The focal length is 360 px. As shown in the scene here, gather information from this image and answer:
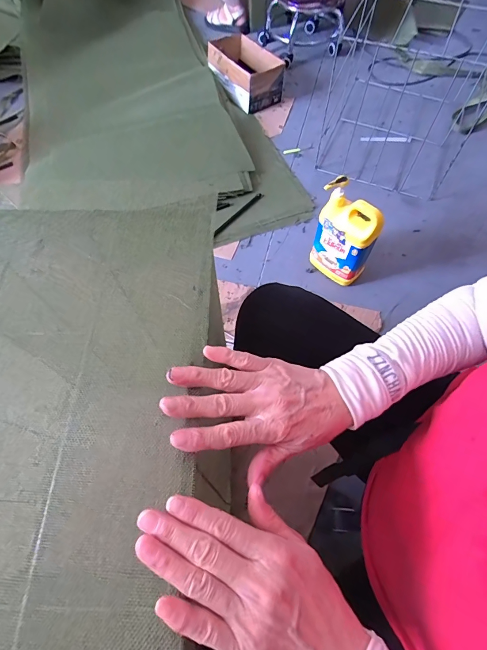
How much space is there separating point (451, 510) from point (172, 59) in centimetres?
199.0

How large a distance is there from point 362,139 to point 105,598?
4.790 ft

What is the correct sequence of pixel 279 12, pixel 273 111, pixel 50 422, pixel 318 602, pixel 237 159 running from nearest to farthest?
pixel 318 602, pixel 50 422, pixel 237 159, pixel 273 111, pixel 279 12

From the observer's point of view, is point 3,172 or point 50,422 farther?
point 3,172

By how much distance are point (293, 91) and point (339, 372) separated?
1497 millimetres

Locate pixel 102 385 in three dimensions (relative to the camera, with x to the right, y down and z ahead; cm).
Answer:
(-11.7, 5.0, 29.5)

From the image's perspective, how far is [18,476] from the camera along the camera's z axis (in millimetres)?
266

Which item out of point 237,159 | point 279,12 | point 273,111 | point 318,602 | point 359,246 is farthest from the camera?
point 279,12

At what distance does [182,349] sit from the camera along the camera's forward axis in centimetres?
30.8

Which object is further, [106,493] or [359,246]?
[359,246]

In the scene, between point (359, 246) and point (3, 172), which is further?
point (3, 172)

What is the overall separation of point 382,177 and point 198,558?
4.171ft

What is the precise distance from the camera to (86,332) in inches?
12.60

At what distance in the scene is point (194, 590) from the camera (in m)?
0.218

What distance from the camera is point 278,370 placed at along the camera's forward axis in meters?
0.312

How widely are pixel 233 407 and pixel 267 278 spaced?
0.765 metres

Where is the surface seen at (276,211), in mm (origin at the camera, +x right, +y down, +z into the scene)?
(107, -366, 1141)

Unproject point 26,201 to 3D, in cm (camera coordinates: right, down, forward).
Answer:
(-72.7, -41.3, 119.2)

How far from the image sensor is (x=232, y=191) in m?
1.138

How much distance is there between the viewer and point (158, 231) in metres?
0.373

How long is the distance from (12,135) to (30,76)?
0.315 meters

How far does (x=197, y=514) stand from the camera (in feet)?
0.786

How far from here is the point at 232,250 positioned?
1067 millimetres
